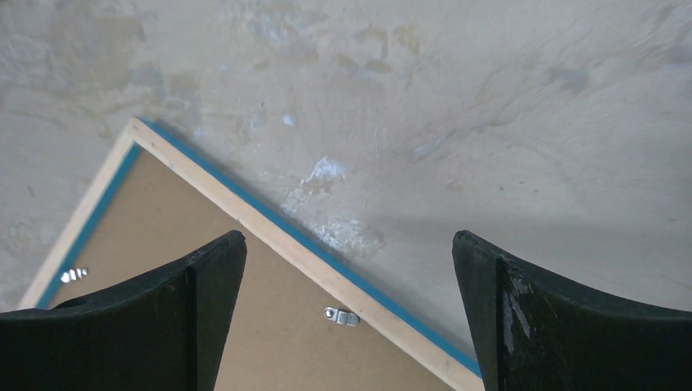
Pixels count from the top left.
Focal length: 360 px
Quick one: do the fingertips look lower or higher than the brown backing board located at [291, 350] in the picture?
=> Higher.
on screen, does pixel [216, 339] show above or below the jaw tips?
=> Below.
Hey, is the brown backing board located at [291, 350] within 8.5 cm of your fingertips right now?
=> No.
